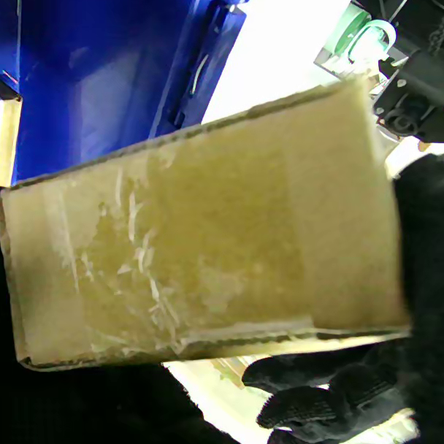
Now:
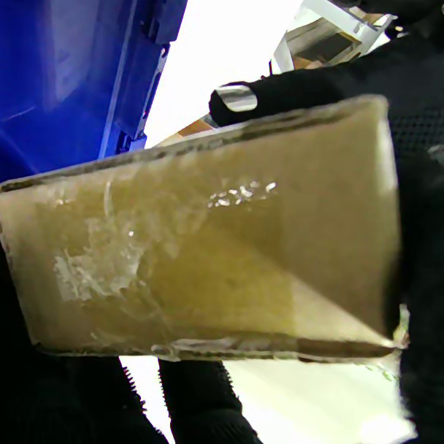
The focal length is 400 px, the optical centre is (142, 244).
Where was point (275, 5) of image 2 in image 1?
[280, 78]
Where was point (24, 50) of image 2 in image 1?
[55, 125]
